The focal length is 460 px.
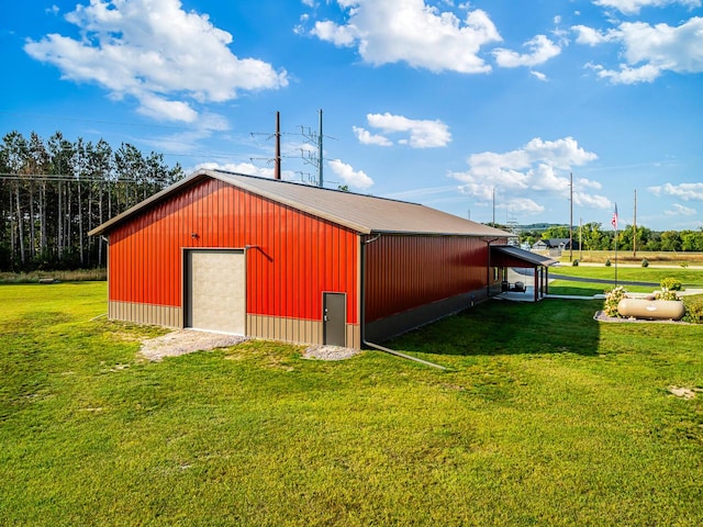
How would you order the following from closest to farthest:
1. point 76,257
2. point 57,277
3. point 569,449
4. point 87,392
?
point 569,449, point 87,392, point 57,277, point 76,257

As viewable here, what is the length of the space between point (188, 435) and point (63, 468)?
1.74m

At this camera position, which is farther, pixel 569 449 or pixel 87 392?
pixel 87 392

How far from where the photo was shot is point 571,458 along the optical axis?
6.64 metres

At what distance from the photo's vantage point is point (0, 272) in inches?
1505

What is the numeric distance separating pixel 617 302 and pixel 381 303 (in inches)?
445

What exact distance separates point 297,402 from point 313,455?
2.24 m

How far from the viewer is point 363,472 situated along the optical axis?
6258mm

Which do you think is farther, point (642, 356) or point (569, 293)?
point (569, 293)

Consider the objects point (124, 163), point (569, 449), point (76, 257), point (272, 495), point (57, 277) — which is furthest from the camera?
point (124, 163)

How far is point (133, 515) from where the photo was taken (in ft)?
17.4

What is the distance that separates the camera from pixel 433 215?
2519cm

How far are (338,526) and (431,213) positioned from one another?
2249 centimetres

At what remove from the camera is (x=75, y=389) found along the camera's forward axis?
9.70 m

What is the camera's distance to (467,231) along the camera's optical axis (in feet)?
74.1

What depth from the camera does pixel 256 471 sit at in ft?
20.6

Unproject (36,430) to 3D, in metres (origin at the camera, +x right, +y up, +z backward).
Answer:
(-5.25, -2.79, -7.60)

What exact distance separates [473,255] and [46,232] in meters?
46.9

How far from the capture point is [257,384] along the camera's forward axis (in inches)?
395

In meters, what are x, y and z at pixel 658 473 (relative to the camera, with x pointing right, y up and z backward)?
(4.20, -2.88, -6.23)

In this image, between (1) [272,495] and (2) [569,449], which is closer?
(1) [272,495]

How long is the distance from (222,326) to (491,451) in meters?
10.8

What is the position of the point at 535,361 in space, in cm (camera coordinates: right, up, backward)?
(484, -259, -1198)
